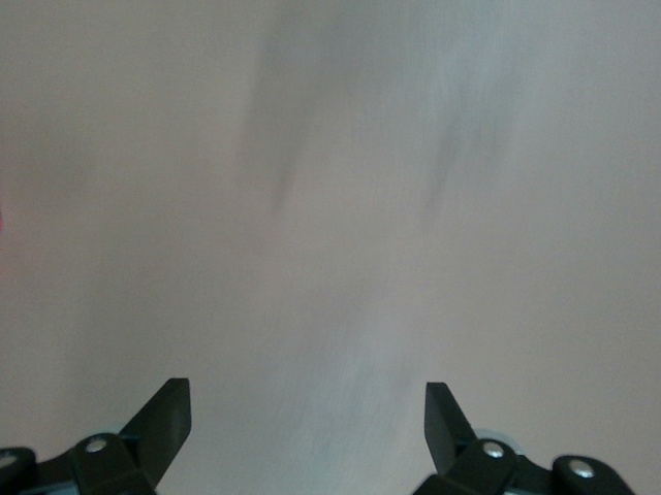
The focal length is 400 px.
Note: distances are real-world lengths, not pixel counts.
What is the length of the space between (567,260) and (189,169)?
0.830ft

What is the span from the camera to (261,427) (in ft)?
0.971

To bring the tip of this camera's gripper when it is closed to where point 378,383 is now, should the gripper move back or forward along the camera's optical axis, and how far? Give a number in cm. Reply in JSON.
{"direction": "forward", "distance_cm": 11.4}

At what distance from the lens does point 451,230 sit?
256mm

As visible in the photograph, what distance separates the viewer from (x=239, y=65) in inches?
10.03

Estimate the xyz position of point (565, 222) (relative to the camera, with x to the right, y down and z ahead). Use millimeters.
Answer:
(144, -18, 247)

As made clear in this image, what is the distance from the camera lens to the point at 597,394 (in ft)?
0.859

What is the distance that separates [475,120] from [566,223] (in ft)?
0.280

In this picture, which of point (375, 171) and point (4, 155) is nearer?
point (375, 171)

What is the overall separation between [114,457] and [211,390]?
0.206 meters

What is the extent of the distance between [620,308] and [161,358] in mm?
316

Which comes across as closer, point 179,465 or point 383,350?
point 383,350

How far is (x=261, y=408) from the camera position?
293 mm

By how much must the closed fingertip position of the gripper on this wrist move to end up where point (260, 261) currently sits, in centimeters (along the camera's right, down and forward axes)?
(-4.0, -5.6, 11.0)

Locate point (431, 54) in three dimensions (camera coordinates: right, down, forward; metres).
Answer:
(0.059, -0.120, 0.240)

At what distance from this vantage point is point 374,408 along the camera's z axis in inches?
11.11

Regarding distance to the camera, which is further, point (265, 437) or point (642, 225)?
point (265, 437)

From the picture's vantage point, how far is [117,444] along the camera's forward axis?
0.346ft

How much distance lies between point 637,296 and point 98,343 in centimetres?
37.5

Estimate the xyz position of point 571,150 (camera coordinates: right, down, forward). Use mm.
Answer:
(144, -62, 240)

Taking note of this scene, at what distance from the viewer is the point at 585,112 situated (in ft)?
0.772

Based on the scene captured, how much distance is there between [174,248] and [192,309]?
46mm

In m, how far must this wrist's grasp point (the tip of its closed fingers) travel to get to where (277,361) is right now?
0.126

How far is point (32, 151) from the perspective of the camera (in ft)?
0.924

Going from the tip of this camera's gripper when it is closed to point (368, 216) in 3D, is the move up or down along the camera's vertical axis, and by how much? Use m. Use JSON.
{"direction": "up", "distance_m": 0.086}
